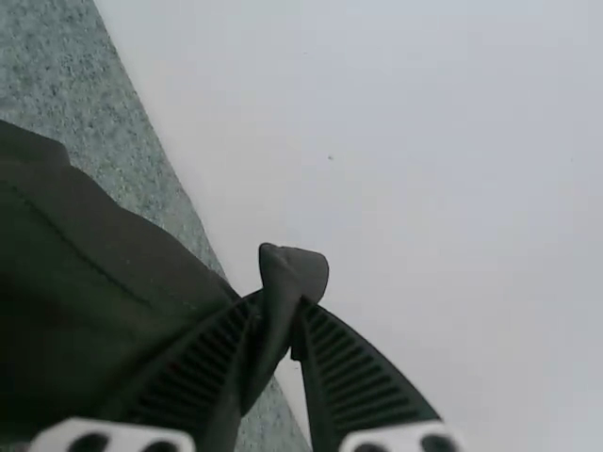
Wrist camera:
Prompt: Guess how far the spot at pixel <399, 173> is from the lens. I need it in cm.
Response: It's roughly 33.3 centimetres from the lens.

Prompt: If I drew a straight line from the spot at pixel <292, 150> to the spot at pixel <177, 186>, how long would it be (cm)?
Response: I'd say 10.1 centimetres.

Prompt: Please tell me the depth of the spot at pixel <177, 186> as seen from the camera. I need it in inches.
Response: Close to 13.9 inches.

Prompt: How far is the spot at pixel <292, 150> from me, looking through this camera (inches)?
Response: Roughly 13.3 inches.

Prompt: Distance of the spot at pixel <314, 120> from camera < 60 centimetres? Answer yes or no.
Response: yes

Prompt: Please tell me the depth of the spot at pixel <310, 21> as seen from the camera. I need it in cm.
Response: That's 28.8 centimetres.

